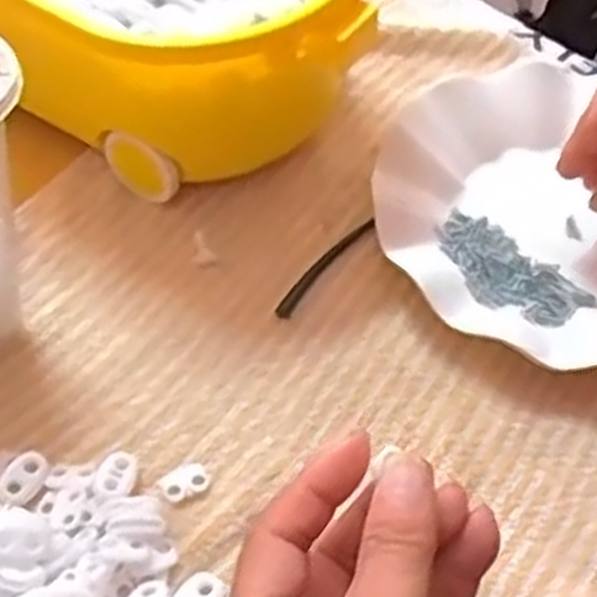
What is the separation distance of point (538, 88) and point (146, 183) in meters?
0.210

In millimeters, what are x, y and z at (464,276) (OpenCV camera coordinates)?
(76, -10, 437)

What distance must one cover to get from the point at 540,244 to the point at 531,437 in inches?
4.12

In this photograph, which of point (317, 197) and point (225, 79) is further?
point (317, 197)

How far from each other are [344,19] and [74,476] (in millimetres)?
221

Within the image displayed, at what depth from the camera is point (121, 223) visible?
465mm

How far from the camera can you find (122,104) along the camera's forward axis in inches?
16.80

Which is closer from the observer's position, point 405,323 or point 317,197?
point 405,323

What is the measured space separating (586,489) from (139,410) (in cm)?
18.9

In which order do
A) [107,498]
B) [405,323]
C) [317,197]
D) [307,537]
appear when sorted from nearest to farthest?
[307,537], [107,498], [405,323], [317,197]

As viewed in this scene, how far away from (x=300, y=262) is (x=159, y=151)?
83 millimetres

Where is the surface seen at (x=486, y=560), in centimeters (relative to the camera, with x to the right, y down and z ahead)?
(6.1, 8.5, 30.8)

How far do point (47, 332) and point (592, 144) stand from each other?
252mm

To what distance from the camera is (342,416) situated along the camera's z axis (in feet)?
1.338

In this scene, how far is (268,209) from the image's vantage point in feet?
1.564

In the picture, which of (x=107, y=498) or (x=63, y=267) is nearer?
(x=107, y=498)

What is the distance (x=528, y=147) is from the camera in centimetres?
50.0

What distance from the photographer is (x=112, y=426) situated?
0.404 m

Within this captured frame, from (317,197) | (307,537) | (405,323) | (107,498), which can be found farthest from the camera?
(317,197)

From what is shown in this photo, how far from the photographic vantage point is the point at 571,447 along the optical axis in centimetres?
39.8

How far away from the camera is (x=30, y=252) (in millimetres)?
450

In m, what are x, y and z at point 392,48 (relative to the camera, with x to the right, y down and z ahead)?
(0.054, -0.142, 0.547)

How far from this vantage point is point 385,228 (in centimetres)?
44.2
